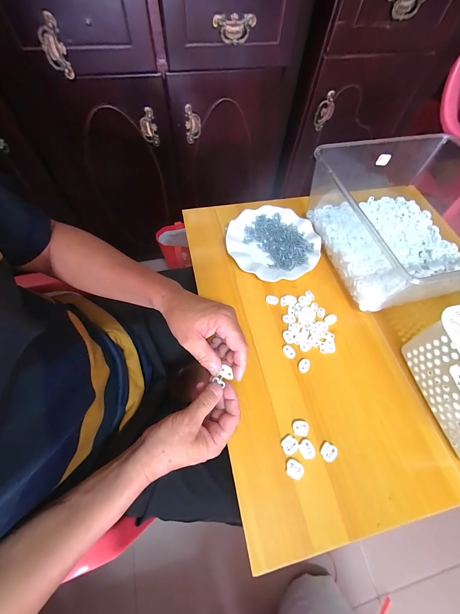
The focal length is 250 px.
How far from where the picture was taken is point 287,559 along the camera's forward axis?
0.281 metres

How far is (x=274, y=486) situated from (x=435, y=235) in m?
0.572

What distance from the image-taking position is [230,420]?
0.997ft

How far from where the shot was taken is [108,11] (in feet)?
1.484

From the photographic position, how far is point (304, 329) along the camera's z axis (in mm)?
418

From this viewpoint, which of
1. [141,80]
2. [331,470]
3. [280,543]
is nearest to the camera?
[280,543]

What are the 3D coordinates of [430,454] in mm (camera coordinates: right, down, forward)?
(276, 203, 338)

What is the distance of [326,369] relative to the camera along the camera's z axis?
0.388 m

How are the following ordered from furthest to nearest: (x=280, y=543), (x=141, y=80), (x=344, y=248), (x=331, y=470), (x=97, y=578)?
1. (x=97, y=578)
2. (x=141, y=80)
3. (x=344, y=248)
4. (x=331, y=470)
5. (x=280, y=543)

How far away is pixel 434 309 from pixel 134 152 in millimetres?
806

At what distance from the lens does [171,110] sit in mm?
626

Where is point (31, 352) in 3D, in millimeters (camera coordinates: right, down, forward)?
(-223, 51, 275)

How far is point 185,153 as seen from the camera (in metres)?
0.759

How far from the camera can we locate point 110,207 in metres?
0.760

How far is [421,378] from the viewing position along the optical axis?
0.368m

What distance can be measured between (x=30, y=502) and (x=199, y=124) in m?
0.800

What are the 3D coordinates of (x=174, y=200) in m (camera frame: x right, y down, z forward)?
(-0.210, -0.399, 0.918)

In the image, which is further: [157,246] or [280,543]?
[157,246]

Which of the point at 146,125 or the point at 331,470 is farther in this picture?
the point at 146,125

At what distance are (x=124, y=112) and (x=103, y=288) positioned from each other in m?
0.505

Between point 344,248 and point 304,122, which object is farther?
point 304,122

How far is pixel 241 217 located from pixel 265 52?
387 mm

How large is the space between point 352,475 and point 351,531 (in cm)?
5.8
